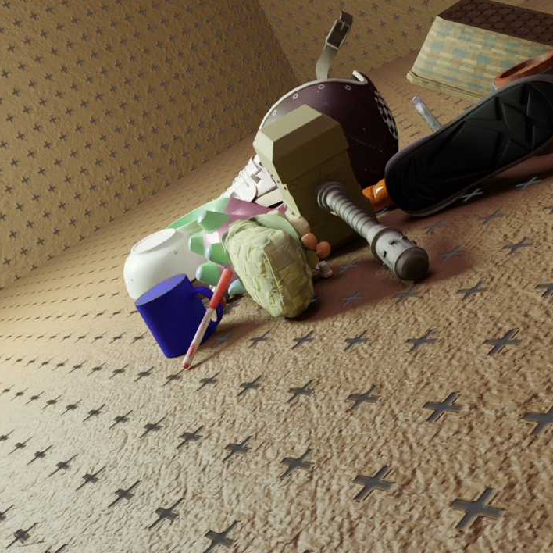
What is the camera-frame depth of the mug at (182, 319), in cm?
95.3
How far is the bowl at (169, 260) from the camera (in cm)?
119.1
